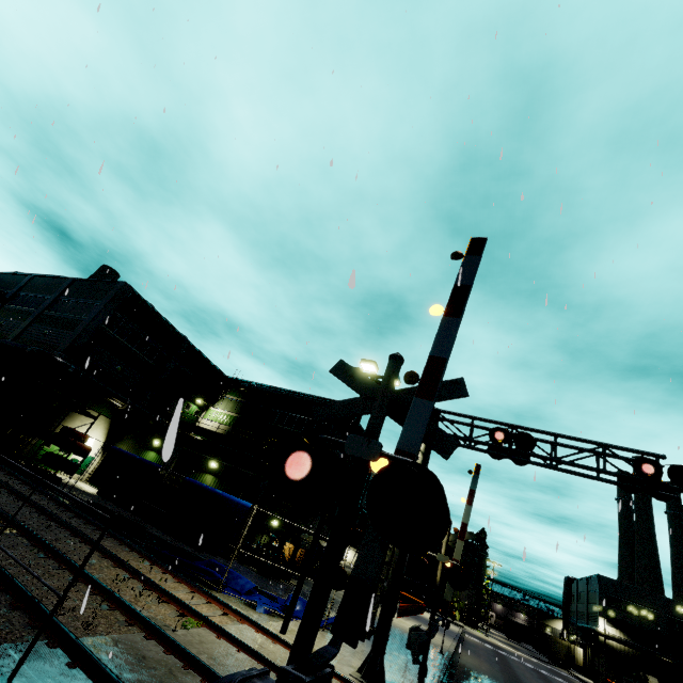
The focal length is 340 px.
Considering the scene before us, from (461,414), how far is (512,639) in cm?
8871

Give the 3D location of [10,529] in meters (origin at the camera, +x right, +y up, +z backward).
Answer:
(-9.44, -5.36, -9.73)

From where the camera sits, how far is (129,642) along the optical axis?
655 cm

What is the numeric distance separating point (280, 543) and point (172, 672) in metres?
17.1

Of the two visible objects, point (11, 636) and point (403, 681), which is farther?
point (403, 681)

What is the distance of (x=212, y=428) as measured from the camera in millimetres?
37906

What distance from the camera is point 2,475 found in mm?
16516

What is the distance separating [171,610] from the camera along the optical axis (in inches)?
360

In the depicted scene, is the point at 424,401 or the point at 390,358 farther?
the point at 390,358

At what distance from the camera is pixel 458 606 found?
5700cm

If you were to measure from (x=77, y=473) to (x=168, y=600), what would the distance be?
994 inches

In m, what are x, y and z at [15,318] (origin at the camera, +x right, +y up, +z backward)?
(-30.73, 2.16, -32.19)

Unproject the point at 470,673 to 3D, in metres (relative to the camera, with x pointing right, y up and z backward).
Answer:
(7.26, -18.77, -19.28)

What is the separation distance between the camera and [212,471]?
25.5 m

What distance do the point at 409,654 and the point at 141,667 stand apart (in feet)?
49.3

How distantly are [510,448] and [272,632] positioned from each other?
9.61 metres

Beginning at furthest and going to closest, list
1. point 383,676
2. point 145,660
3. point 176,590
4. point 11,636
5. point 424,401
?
1. point 176,590
2. point 383,676
3. point 145,660
4. point 11,636
5. point 424,401

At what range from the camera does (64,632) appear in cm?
565

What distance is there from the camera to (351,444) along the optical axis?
12.5 feet

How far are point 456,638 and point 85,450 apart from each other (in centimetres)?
3377

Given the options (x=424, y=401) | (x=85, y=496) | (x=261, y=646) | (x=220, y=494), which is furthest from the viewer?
(x=85, y=496)

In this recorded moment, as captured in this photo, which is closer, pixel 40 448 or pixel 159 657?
pixel 159 657

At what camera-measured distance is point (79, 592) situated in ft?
25.4
